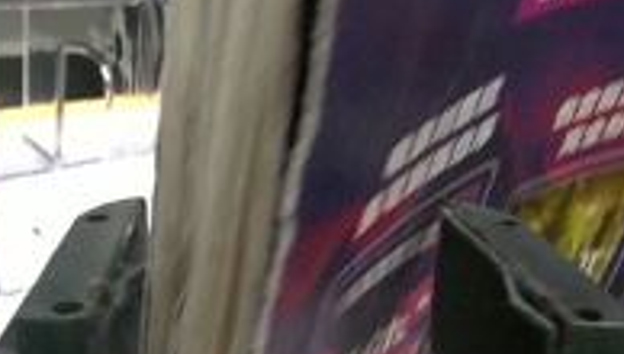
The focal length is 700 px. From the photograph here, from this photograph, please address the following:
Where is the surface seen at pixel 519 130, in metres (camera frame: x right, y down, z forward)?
(0.036, -0.008, 0.130)

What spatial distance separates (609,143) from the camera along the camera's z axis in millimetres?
144

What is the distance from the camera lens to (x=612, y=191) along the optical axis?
15.0 cm

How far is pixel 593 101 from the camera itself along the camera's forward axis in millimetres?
136

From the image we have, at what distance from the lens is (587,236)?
150 millimetres

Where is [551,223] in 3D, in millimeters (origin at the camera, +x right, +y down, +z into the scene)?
(47, 10, 145)

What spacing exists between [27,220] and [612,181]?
272mm

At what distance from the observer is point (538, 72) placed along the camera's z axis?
0.126 m

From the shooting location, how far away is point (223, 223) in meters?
0.089

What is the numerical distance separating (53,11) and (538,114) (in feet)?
1.076

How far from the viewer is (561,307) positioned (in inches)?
2.87

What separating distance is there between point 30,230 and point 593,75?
0.886 ft

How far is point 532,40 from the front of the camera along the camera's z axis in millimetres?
121

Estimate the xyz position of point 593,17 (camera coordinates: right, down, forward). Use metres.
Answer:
(0.047, -0.027, 0.127)

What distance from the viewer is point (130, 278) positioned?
0.081 meters
